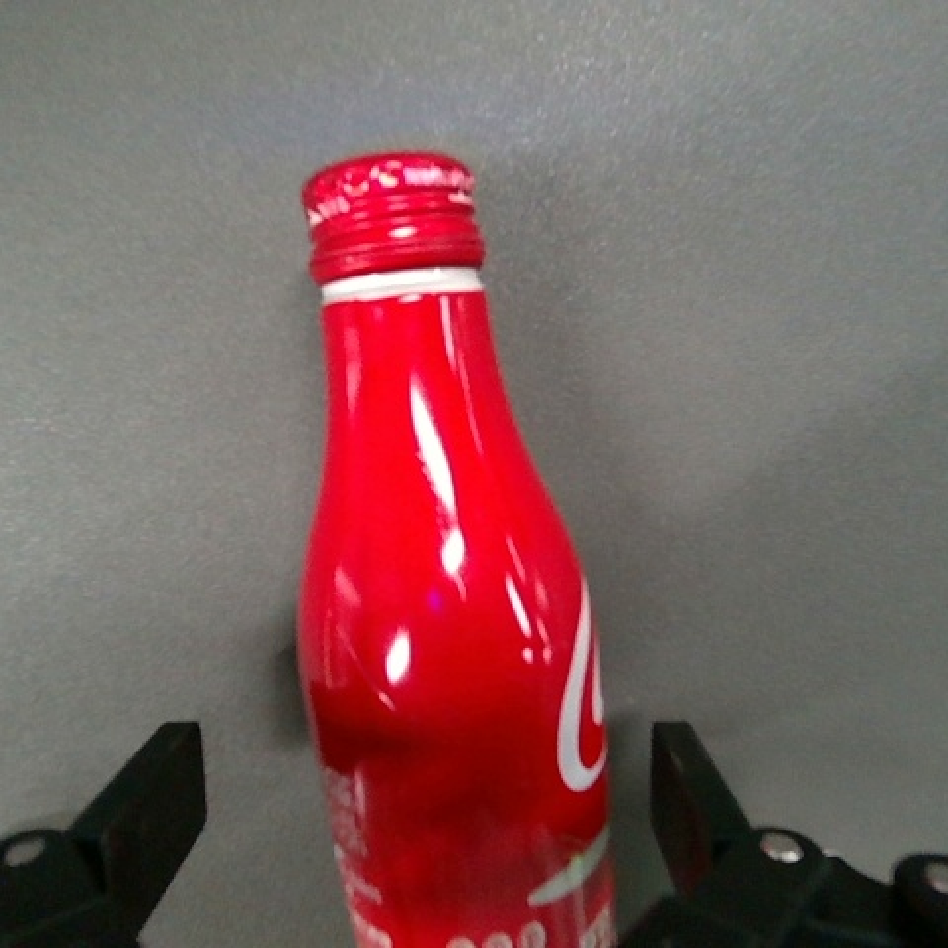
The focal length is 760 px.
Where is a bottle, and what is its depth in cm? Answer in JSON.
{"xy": [447, 631], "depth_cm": 11.2}
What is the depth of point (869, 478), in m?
0.152
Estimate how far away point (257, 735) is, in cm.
15.7
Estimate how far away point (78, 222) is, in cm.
14.2
